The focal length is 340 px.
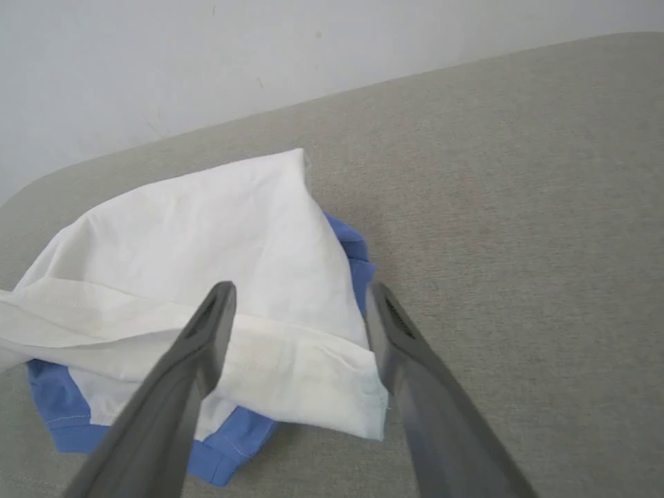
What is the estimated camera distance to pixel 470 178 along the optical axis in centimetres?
27.4

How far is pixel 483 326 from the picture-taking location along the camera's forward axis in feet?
0.67

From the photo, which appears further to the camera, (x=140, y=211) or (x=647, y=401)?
(x=140, y=211)

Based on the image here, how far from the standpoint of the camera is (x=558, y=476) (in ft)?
0.53

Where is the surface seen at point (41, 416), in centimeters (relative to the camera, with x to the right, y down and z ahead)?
(-22.2, 12.9, 23.8)

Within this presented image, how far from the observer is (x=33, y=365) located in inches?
10.12

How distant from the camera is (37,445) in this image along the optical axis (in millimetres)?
233

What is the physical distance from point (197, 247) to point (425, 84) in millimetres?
330

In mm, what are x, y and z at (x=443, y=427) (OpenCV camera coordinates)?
(20, 33, 65)

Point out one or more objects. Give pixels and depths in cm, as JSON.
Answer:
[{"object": "garment", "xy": [194, 250], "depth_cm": 21.6}]

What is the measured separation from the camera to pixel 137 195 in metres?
0.23

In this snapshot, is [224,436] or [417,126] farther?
[417,126]

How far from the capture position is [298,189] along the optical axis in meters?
0.20

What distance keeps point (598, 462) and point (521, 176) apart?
0.600 ft

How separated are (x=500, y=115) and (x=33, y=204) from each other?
0.65 metres

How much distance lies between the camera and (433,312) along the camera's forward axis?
215 mm

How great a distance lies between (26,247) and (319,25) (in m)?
0.53
